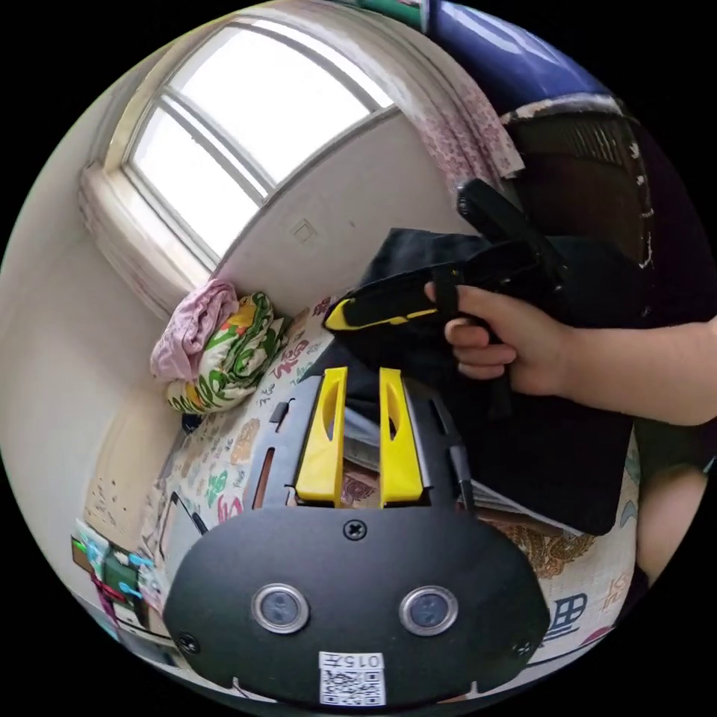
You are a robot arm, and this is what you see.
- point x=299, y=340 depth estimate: 146 centimetres
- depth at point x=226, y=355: 127 centimetres
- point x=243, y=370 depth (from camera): 133 centimetres
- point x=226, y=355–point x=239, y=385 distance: 22 centimetres
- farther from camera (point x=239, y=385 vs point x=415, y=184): point x=239, y=385
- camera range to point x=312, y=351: 119 centimetres
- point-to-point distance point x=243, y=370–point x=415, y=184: 158 centimetres
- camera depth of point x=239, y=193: 127 centimetres
